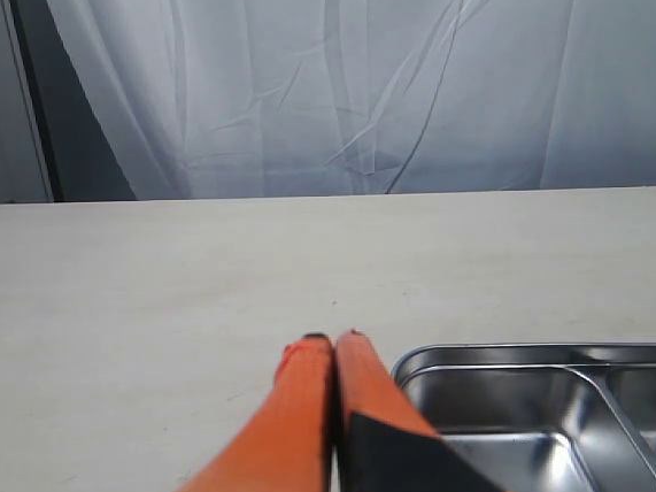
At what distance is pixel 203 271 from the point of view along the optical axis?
0.53 meters

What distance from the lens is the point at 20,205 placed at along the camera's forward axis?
0.65m

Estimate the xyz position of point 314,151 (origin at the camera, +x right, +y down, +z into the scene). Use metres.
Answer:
(-0.019, -0.129, 0.763)

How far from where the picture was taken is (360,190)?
0.80 m

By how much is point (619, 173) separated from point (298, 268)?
1.769 ft

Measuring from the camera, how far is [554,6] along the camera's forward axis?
2.289 feet

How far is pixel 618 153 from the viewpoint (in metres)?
0.80

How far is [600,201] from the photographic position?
0.69 meters

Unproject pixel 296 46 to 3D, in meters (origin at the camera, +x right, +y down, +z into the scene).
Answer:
(-0.039, -0.248, 0.697)

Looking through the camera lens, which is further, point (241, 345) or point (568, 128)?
point (568, 128)

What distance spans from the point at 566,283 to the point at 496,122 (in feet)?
1.01

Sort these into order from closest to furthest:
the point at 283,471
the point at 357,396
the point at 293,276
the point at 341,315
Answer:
the point at 283,471 → the point at 357,396 → the point at 341,315 → the point at 293,276

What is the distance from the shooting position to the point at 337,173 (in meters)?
0.78

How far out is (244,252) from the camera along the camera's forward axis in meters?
0.57

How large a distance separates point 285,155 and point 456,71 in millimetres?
249

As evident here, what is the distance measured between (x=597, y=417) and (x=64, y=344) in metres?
0.38

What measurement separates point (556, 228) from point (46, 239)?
54.3 centimetres

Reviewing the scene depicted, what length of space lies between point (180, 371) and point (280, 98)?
42.1cm

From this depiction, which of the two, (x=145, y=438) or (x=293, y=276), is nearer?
(x=145, y=438)

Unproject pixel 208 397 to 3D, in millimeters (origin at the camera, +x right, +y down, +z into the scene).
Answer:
(-82, 103, 393)

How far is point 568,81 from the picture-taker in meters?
0.74

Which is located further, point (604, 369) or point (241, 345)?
point (241, 345)

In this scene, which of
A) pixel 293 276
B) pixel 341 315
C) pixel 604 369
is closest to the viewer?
pixel 604 369
